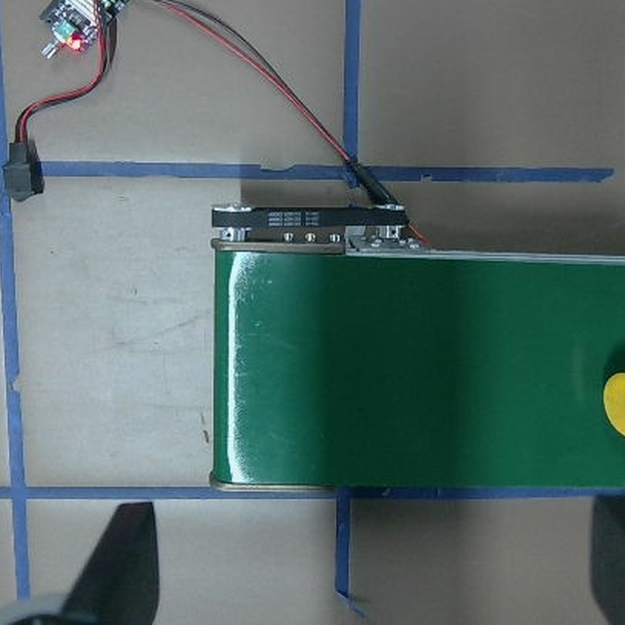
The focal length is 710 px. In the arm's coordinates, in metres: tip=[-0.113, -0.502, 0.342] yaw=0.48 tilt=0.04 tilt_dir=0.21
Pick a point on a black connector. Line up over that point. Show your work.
Black connector: at (23, 168)
Where the gripper would land: (318, 298)
Error right in the image ~ -0.191 m
Error up in the image ~ 0.084 m
Image right, in the arm's axes = (cos(yaw), sin(yaw)) = (cos(0.48), sin(0.48)) = (0.887, 0.462)
Image up, in the arm's axes = (-sin(yaw), cos(yaw)) = (-0.462, 0.887)
Move = error right * image right + error up * image up = -0.191 * (0.887, 0.462) + 0.084 * (-0.462, 0.887) = (-0.208, -0.014) m
Target = tip + move = (-0.113, -0.502) + (-0.208, -0.014) = (-0.321, -0.516) m
Length of the move = sqrt((-0.208)**2 + (-0.014)**2) = 0.208 m
Lined up before the move (within 0.02 m)? 0.208 >= 0.02, so no
